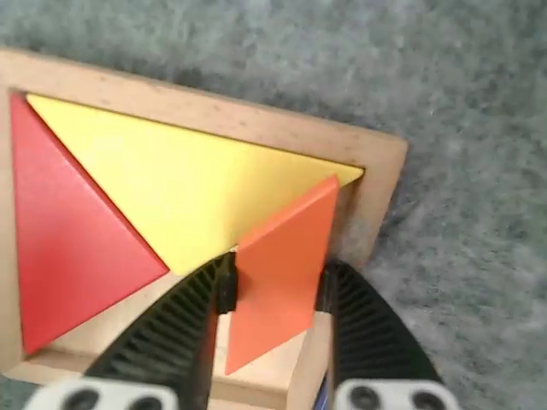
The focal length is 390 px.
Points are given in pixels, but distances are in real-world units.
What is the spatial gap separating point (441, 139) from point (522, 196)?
3.5 centimetres

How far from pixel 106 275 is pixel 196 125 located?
0.203 ft

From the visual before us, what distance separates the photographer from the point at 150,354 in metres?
0.084

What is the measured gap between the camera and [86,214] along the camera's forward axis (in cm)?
12.4

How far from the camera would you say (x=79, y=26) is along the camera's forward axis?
0.374ft

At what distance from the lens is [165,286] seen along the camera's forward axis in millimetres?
142

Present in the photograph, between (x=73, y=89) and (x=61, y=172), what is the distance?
1.03 inches

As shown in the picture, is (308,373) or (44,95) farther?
(308,373)

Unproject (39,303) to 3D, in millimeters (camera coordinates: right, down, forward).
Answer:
(-82, 37, 140)

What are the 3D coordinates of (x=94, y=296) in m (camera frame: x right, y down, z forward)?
(-0.061, 0.034, 0.136)

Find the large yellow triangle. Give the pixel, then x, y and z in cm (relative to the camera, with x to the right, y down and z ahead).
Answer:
[172, 179], at (-3.0, -0.6, 11.9)

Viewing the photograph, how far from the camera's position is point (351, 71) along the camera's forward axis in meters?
0.115

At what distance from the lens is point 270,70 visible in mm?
116

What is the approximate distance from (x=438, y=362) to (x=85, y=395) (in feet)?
0.439

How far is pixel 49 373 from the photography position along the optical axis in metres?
0.152

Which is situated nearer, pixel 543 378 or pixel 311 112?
pixel 311 112

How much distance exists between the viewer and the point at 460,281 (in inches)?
5.53

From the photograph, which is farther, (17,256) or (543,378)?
(543,378)
